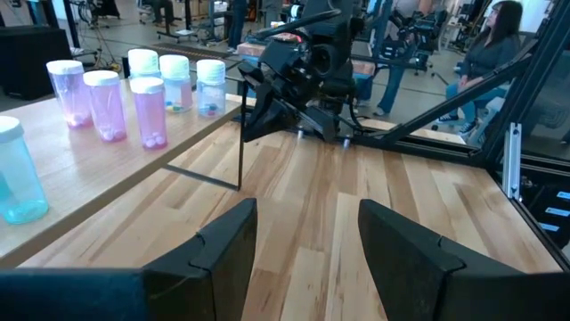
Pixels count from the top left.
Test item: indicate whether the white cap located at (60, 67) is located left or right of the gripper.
left

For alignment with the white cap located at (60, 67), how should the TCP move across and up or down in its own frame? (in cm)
left by 23.4 centimetres and up by 4.8 centimetres

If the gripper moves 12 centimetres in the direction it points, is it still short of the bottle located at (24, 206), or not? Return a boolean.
false

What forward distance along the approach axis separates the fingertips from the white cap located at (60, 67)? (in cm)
19.9 centimetres

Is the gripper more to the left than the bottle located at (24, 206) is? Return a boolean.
false

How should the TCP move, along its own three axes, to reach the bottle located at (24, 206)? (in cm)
left by 18.2 centimetres, down by 3.5 centimetres and forward by 6.9 centimetres

